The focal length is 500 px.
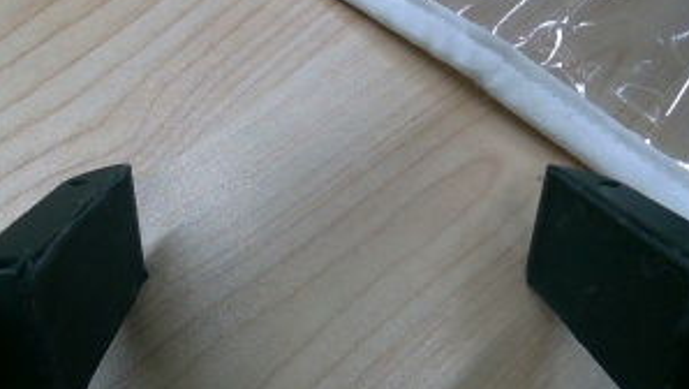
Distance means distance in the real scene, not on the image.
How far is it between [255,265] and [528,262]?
5.5 cm

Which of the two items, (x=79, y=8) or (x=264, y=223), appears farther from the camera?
(x=79, y=8)

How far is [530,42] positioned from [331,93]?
0.052 meters

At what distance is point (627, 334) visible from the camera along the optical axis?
0.076m

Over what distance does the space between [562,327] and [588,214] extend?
0.095ft

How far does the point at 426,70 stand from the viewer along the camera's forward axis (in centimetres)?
12.6

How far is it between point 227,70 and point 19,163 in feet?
0.169

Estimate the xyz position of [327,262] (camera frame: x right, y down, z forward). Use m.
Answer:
(-0.004, 0.014, 0.102)

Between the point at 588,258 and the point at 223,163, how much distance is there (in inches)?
2.88

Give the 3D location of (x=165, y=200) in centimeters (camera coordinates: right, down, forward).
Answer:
(-3.9, 0.1, 10.5)

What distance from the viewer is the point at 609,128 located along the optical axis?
4.44 inches

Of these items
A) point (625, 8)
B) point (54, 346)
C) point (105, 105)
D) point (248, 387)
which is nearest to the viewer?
point (54, 346)

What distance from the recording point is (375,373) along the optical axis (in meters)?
0.094

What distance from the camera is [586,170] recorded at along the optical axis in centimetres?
11.8

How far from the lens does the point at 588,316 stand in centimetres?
8.3

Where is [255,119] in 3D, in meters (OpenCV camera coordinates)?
(-0.021, -0.017, 0.116)

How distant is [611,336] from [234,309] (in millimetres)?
65

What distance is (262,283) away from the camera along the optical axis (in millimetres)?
99

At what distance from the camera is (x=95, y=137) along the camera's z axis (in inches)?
4.32

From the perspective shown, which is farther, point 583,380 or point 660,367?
point 583,380

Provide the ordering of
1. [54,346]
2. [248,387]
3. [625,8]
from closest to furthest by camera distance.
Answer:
1. [54,346]
2. [248,387]
3. [625,8]

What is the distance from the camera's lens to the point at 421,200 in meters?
0.110

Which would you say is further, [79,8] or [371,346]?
[79,8]
